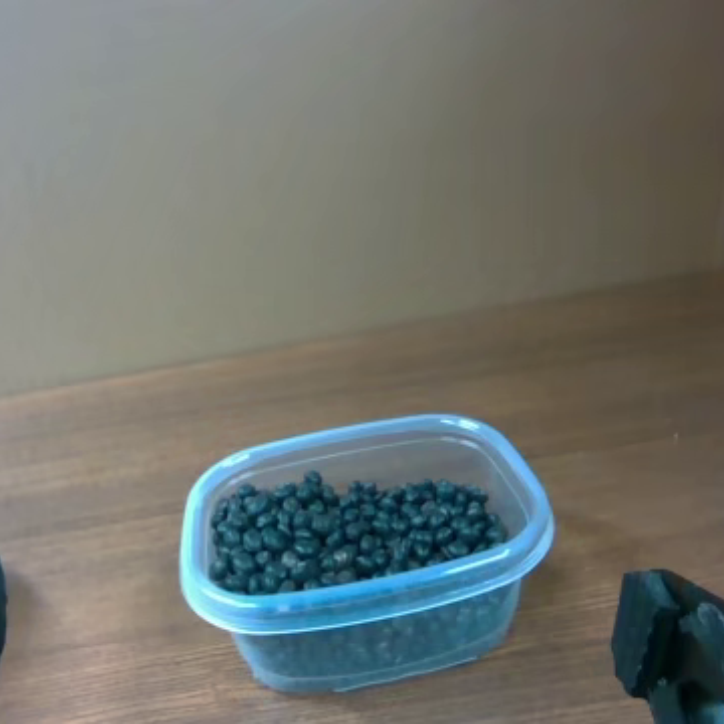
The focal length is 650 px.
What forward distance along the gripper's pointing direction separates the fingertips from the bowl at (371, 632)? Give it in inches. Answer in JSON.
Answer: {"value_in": 4.7}
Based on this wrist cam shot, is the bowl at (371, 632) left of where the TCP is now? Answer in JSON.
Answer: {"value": false}
